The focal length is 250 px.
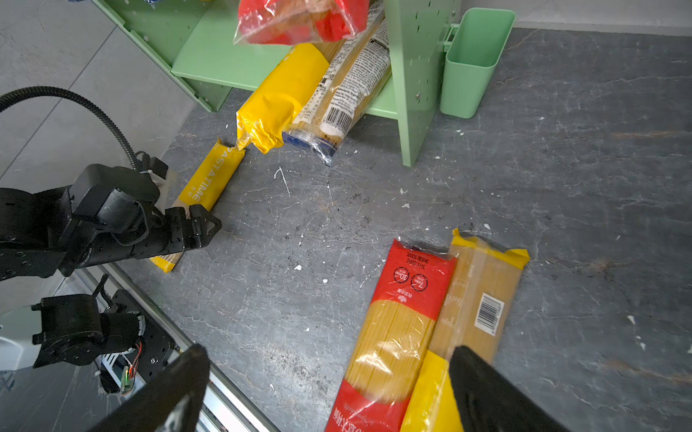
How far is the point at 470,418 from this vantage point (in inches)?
3.42

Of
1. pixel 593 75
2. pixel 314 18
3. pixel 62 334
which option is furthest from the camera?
pixel 593 75

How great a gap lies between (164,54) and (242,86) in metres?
0.212

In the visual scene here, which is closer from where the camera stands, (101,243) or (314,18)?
(314,18)

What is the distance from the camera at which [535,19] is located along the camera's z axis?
1.464 feet

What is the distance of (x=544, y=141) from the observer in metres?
0.371

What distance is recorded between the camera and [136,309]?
0.456 meters

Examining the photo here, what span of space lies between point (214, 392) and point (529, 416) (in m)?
0.455

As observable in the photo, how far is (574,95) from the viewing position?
0.381 m

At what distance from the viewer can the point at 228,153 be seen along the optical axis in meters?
0.499

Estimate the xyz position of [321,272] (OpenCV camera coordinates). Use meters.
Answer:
(-0.041, 0.084, 0.396)

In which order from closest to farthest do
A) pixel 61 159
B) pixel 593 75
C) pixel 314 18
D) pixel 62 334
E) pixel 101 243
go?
1. pixel 314 18
2. pixel 101 243
3. pixel 62 334
4. pixel 593 75
5. pixel 61 159

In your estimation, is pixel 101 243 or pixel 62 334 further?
pixel 62 334

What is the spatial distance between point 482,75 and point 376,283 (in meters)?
0.293

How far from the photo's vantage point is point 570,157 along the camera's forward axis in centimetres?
35.6

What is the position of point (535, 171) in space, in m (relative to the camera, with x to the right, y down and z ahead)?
(0.264, -0.058, 0.362)

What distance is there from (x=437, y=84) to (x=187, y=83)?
1.646 feet

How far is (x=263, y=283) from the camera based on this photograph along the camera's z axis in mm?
416

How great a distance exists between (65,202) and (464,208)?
48.3 cm

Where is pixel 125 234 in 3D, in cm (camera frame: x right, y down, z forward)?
(-26.5, 2.0, 28.3)

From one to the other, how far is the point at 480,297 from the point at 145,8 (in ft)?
2.252

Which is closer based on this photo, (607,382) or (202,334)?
(607,382)

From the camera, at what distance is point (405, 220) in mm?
387
